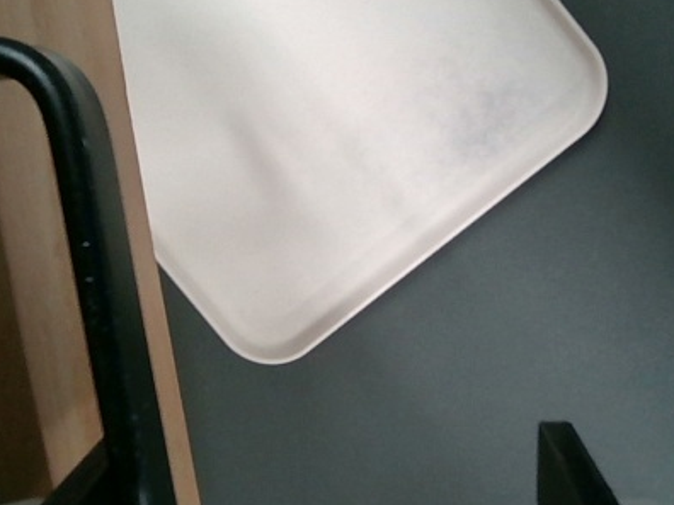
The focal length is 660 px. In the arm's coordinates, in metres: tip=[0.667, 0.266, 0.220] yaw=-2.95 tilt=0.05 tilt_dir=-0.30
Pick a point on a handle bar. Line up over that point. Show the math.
Handle bar: pixel (106, 312)
Going straight down, the gripper lands at: (384, 259)
Gap right in the picture ≈ -0.036 m
Gap up in the picture ≈ 0.039 m (measured parallel to the ground, though from here the point appears below the landing spot)
Picture right, in the arm's axes = (cos(yaw), sin(yaw)) = (cos(-2.95), sin(-2.95)) = (-0.982, -0.190)
Picture up, in the arm's axes = (-sin(yaw), cos(yaw)) = (0.190, -0.982)
Move = gap right × picture right + gap up × picture up = -0.036 × (-0.982, -0.190) + 0.039 × (0.190, -0.982) = (0.043, -0.031) m
New position = tip + move = (0.667, 0.266) + (0.043, -0.031) = (0.710, 0.235) m
Length of the move = √(0.043² + (-0.031)²) = 0.053 m
Lined up to begin with (within 0.02 m)? 0.053 ≥ 0.02, so no
